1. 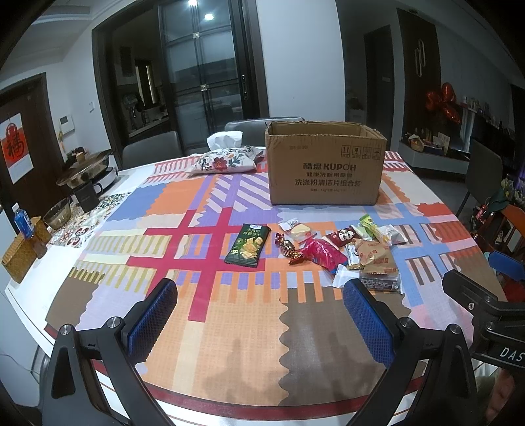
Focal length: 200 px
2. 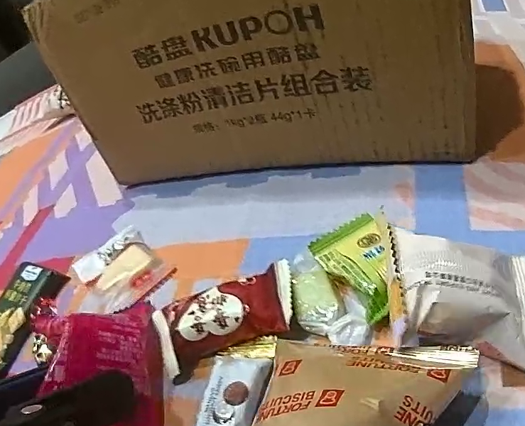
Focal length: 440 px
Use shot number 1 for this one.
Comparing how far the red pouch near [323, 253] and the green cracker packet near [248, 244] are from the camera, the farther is the green cracker packet.
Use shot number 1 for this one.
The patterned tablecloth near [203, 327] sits 22.6 centimeters from the camera.
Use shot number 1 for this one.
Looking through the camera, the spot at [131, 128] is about 234.6 centimeters away.
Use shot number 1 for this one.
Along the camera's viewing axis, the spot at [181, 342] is 20.9 centimeters out.
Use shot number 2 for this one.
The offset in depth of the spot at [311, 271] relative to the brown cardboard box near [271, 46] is -2.8 centimeters.
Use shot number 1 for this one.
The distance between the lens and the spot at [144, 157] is 90.2 centimeters.
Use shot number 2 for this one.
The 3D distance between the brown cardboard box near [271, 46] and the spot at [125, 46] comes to 8.1 centimeters.
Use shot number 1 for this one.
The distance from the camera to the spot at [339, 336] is 19.9 centimeters.
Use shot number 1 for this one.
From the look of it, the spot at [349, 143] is 31.5 centimeters from the camera.
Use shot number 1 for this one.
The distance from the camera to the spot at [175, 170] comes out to 67.9 centimeters.
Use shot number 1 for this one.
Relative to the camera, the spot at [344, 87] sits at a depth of 117.0 centimeters.
